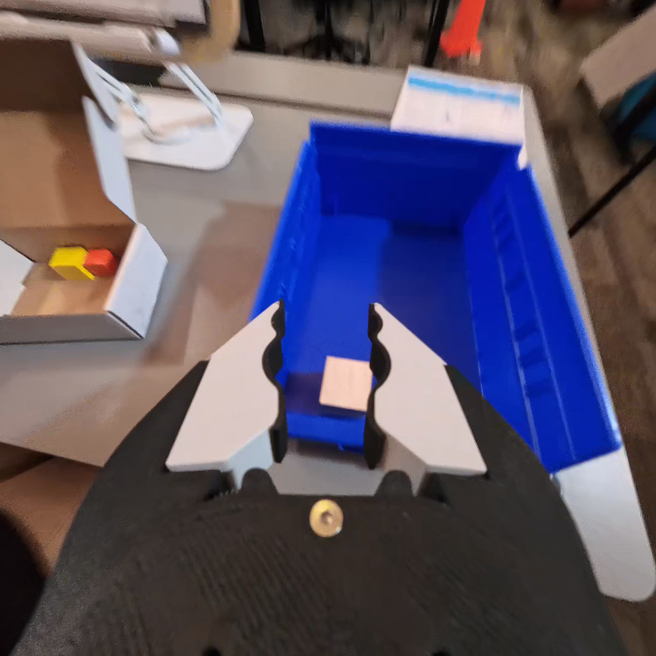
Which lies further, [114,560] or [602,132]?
[602,132]

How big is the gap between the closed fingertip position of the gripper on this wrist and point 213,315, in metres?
0.186

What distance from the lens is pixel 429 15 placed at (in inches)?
104.69

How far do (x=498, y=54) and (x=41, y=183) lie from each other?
3.380m

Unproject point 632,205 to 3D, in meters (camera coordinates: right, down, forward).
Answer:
(1.624, -0.652, 1.465)

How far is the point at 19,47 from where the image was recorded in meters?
0.213

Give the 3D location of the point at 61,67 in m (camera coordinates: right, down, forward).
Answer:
(-0.216, -0.211, 0.223)

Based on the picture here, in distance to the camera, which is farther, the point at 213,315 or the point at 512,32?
the point at 512,32

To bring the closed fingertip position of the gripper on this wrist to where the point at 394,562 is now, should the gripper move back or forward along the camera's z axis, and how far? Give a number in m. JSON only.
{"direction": "back", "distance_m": 0.108}

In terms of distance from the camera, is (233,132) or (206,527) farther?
(233,132)

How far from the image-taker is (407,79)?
530mm

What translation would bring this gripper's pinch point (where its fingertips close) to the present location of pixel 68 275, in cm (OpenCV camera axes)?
(-28.1, -4.2, 14.6)

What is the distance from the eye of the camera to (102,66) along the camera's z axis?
1.747 feet

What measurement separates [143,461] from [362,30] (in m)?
3.562

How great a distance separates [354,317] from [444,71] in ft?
9.266

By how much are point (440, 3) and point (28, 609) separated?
7.571 ft

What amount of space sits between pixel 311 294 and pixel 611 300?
1.521 meters

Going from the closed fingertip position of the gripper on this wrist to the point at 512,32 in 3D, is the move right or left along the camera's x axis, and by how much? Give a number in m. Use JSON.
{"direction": "right", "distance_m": 1.671}

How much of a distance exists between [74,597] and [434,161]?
1.200 ft

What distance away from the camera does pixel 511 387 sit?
22.6 cm

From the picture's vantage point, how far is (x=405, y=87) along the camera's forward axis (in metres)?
0.517

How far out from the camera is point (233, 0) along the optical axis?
0.846 ft

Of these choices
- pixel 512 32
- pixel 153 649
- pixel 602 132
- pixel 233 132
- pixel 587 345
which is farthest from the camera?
pixel 512 32

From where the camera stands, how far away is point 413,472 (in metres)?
0.065

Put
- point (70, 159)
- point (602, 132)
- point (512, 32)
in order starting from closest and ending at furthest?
point (70, 159)
point (602, 132)
point (512, 32)

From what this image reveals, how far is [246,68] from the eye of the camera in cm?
54.4

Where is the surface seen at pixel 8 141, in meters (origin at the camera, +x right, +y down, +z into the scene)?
(-0.296, -0.173, 0.255)
